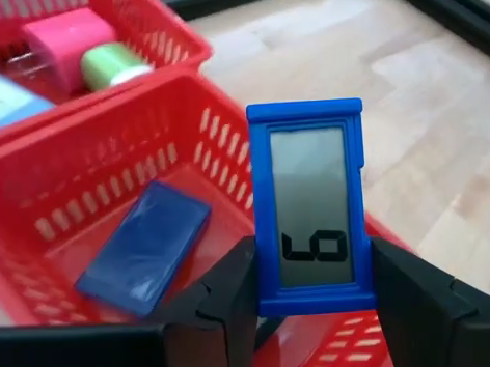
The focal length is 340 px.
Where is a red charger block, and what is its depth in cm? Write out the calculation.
Pixel: (62, 35)
Endpoints: (45, 62), (101, 18)
Size in pixels = sqrt((101 - 45)**2 + (62 - 18)**2) = 71 px
Actual size ~ 4.3 cm
Depth = focal length * actual size / size in pixels = 340 * 4.3 / 71 = 20.6 cm
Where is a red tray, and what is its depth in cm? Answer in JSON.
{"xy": [42, 196], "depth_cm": 13.9}
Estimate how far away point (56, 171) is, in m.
0.14
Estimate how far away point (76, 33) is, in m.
0.19
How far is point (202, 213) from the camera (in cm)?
16.7
